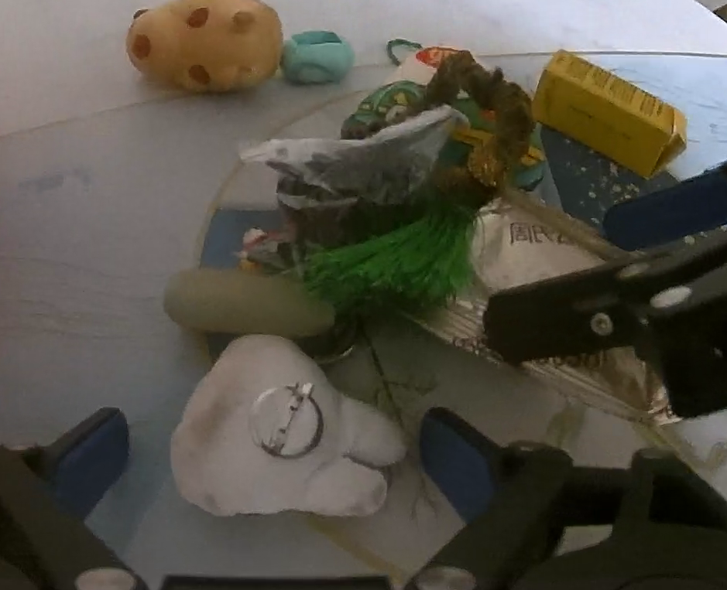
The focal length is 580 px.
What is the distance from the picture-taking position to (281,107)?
0.845ft

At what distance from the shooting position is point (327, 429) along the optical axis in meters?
0.140

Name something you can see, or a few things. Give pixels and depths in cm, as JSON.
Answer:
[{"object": "table", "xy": [43, 236], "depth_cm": 19.6}, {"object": "white tooth-shaped plush", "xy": [283, 441], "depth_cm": 13.5}]

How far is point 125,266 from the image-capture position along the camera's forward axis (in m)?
0.192

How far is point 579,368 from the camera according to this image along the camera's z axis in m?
0.146

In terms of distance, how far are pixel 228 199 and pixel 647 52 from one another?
0.329 metres

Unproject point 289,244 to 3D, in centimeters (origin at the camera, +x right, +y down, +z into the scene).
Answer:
(-2.1, -1.5, 16.8)

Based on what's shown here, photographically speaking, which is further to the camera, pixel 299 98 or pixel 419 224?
pixel 299 98

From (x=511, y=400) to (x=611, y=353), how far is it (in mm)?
43

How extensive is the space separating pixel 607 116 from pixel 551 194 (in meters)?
0.055

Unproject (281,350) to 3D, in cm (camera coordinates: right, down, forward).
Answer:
(-2.2, 1.5, 15.1)

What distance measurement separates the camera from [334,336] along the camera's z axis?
173mm

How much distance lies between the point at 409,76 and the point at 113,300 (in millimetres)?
141

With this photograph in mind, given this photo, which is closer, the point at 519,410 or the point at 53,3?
the point at 519,410

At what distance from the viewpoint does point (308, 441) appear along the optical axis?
0.449 feet

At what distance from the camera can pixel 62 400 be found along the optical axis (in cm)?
15.8

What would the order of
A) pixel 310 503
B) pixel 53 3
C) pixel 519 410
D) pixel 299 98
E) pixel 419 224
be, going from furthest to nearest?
pixel 53 3 > pixel 299 98 > pixel 519 410 > pixel 419 224 > pixel 310 503

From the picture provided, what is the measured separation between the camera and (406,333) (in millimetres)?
187
